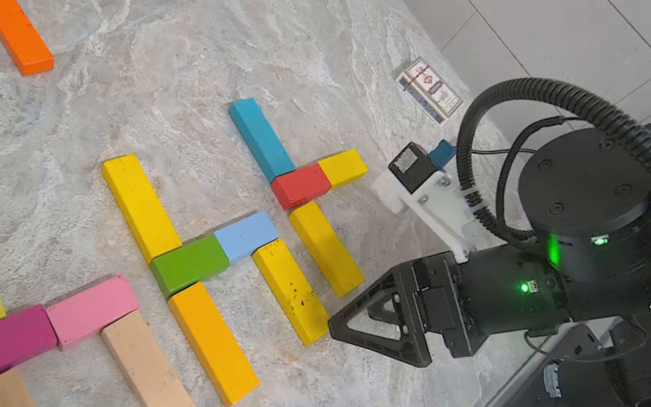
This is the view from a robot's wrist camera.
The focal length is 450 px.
> what is the distance from camera to the spot at (421, 13) minus the distance to the spot at (370, 342)
47.9cm
> Estimate depth: the spot at (383, 57).
66.6cm
> please estimate depth for the spot at (275, 104)
50.4cm
